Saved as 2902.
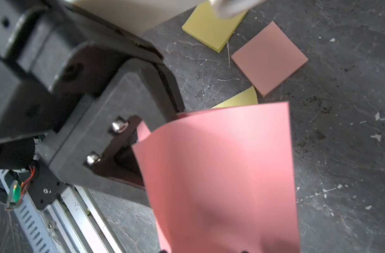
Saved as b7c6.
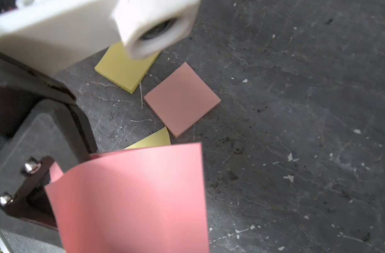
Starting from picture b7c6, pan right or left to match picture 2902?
left
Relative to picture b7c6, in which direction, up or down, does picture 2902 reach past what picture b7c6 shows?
down
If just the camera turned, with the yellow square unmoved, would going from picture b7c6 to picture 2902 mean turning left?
yes
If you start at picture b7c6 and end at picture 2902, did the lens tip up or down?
down
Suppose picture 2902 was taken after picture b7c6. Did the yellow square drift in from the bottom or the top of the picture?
the bottom
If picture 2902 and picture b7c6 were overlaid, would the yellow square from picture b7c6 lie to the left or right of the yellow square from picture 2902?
left
